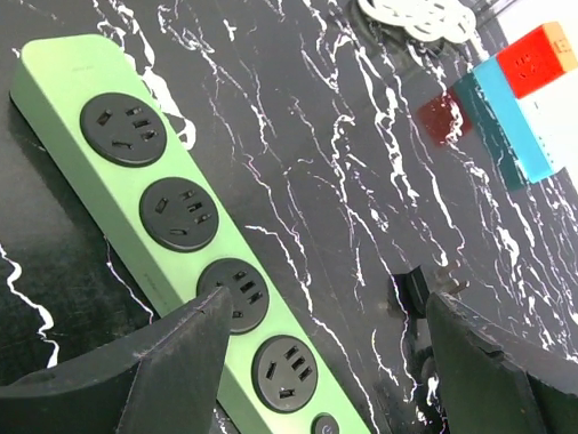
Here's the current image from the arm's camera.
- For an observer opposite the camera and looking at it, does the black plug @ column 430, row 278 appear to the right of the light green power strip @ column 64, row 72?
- No
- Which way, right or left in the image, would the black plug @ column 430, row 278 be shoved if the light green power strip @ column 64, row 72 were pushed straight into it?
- Right
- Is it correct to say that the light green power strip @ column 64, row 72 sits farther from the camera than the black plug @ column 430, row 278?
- No
